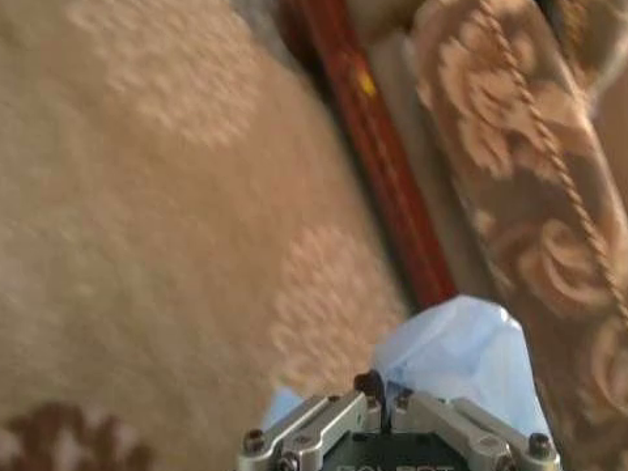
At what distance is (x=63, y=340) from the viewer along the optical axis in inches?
18.55

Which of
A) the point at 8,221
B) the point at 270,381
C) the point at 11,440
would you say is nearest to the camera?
the point at 11,440

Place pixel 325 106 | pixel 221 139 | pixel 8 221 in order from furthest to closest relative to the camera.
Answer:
pixel 325 106
pixel 221 139
pixel 8 221

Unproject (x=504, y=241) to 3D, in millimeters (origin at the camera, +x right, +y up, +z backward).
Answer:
(325, -8, -694)

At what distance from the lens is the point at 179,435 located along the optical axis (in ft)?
1.734

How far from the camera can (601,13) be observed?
0.695 metres

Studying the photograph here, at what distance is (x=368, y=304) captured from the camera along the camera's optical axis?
35.17 inches

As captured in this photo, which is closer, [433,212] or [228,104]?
[228,104]

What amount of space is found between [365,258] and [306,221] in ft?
0.596

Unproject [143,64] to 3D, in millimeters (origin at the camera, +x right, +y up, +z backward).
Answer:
(-245, 185, -649)

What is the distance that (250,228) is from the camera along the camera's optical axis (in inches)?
28.10

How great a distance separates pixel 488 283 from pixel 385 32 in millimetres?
414

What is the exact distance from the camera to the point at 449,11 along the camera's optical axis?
0.675 meters

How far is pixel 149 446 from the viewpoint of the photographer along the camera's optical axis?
500 millimetres

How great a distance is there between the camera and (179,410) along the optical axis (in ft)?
1.769

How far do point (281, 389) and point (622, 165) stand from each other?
4.136ft

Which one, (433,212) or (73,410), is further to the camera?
(433,212)

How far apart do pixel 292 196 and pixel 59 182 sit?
387mm

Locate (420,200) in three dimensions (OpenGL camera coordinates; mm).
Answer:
(217, 53, -847)

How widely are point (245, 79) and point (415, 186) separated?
1.187 ft

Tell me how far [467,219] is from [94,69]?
593mm

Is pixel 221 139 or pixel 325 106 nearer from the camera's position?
pixel 221 139

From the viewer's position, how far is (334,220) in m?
0.890
